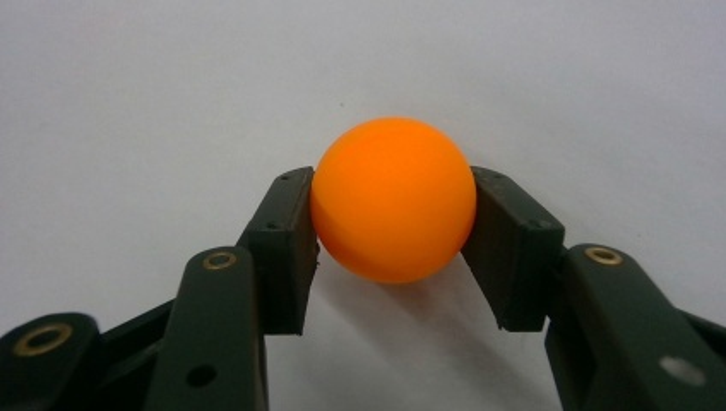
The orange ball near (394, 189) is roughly 3.9 cm across.
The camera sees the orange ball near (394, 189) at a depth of 8.0 cm.
